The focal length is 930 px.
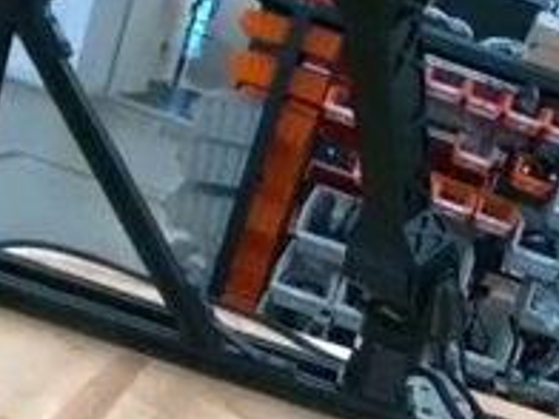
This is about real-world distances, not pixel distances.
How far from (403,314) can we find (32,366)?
26.9 cm

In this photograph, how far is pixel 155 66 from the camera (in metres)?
4.516

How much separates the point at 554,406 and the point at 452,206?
1.857 ft

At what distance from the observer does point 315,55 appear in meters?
2.412

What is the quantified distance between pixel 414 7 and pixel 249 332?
0.328 meters

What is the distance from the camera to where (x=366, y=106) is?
2.038ft

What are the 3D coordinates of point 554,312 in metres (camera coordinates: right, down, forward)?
(0.639, 0.237, 2.093)

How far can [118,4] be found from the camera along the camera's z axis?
14.958 feet

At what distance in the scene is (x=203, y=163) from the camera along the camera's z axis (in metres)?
2.663

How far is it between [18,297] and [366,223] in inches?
10.73

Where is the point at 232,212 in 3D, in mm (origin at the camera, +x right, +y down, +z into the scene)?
(-121, 13, 2494)

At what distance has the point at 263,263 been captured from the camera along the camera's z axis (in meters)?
2.451

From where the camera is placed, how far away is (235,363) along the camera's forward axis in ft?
2.325

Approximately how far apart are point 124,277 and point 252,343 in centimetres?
14.3

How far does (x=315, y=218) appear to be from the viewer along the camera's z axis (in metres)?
2.380

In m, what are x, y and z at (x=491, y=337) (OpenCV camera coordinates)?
(0.509, 0.306, 2.160)

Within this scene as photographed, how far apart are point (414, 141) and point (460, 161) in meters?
1.556

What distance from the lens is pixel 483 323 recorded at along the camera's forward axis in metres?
2.163
